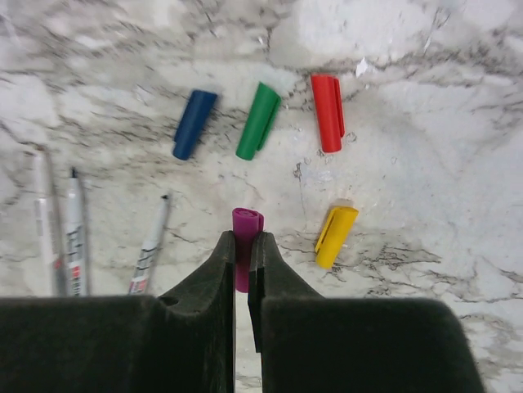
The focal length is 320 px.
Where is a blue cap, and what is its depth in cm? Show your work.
Location: (200, 102)
Edge pixels: (176, 156), (206, 91)
Size in the image = sqrt((206 - 176)^2 + (156 - 91)^2) = 72 px
Physical size: about 4.0 cm
Distance from the camera = focal length * physical size / size in the image = 320 * 4.0 / 72 = 17.8 cm
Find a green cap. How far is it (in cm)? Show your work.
Location: (265, 104)
Edge pixels: (247, 160), (271, 88)
Size in the image = sqrt((271 - 247)^2 + (160 - 88)^2) = 76 px
Physical size: about 4.0 cm
Distance from the camera = focal length * physical size / size in the image = 320 * 4.0 / 76 = 16.8 cm
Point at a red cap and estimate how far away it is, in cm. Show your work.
Location: (325, 85)
Edge pixels: (324, 74), (336, 151)
Size in the image = sqrt((336 - 324)^2 + (151 - 74)^2) = 78 px
Physical size: about 4.0 cm
Distance from the camera = focal length * physical size / size in the image = 320 * 4.0 / 78 = 16.4 cm
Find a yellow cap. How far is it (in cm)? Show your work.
Location: (341, 217)
Edge pixels: (318, 264), (346, 207)
Size in the image = sqrt((346 - 318)^2 + (264 - 207)^2) = 64 px
Physical size: about 4.0 cm
Distance from the camera = focal length * physical size / size in the image = 320 * 4.0 / 64 = 20.0 cm
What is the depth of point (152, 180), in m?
0.198
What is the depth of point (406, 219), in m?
0.198
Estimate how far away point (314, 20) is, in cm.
16.4
